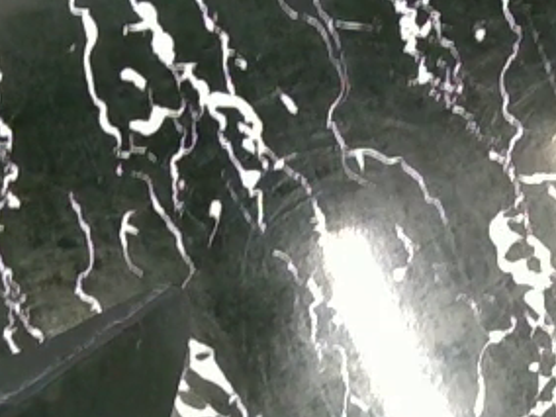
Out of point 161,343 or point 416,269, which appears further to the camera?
point 416,269

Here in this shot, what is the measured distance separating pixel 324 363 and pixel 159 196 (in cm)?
10.6

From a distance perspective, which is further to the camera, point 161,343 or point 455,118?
point 455,118

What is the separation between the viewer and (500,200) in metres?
0.366

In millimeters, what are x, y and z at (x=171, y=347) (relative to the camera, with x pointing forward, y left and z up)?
(145, 19, -25)

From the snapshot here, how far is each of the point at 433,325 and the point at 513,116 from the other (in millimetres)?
112

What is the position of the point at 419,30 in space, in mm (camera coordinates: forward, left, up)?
(368, -70, 87)

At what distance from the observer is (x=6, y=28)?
352 mm

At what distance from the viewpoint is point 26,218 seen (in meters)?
0.348

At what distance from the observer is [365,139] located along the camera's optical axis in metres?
0.362

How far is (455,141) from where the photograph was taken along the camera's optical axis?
0.366 metres

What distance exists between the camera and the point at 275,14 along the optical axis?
1.189ft

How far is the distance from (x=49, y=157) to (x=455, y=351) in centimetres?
20.3

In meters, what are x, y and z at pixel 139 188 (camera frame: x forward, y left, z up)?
(0.353, 0.059, 0.009)

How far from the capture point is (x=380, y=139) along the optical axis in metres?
0.363

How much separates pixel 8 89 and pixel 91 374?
26.5 centimetres

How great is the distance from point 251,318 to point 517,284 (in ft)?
0.427

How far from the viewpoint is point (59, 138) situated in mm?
351

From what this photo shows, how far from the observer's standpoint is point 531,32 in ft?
1.224

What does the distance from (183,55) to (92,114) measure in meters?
0.047

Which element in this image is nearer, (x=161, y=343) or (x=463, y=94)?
(x=161, y=343)
